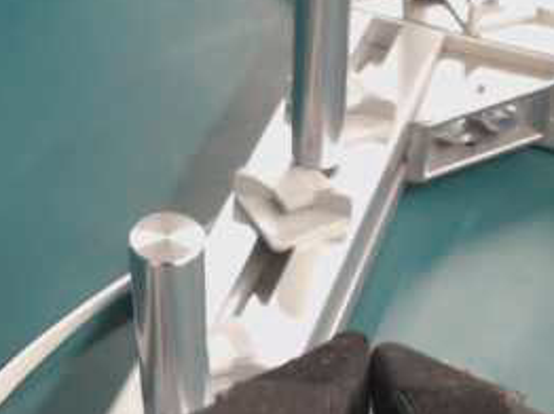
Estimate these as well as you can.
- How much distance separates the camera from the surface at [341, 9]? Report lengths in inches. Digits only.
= 11
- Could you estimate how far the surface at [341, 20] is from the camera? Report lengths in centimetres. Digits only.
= 27
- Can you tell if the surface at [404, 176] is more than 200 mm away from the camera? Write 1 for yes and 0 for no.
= 1
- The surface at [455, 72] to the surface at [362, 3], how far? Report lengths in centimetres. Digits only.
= 3
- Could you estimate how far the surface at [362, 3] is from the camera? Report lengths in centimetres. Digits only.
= 35
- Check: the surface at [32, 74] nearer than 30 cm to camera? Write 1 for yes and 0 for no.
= 0
